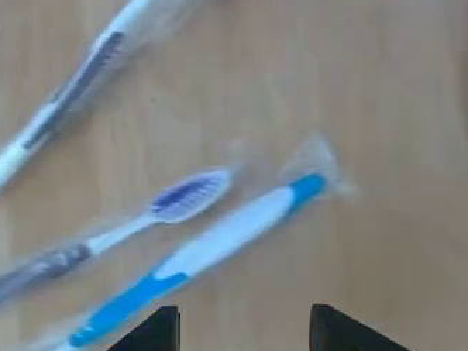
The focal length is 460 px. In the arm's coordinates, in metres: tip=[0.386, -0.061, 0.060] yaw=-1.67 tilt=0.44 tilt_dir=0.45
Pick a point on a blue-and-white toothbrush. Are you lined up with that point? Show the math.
Blue-and-white toothbrush: at (244, 224)
Spot straight below the gripper: (268, 295)
Error right in the image: about -0.008 m
Error up in the image: about 0.026 m
Image right, in the arm's axes = (cos(yaw), sin(yaw)) = (cos(-1.67), sin(-1.67)) = (-0.099, -0.995)
Image up, in the arm's axes = (-sin(yaw), cos(yaw)) = (0.995, -0.099)
Move = error right * image right + error up * image up = -0.008 * (-0.099, -0.995) + 0.026 * (0.995, -0.099) = (0.027, 0.005) m
New position = tip + move = (0.386, -0.061) + (0.027, 0.005) = (0.413, -0.056) m
Distance to move = sqrt(0.027^2 + 0.005^2) = 0.027 m
Lined up (within 0.02 m)? 0.027 >= 0.02, so no
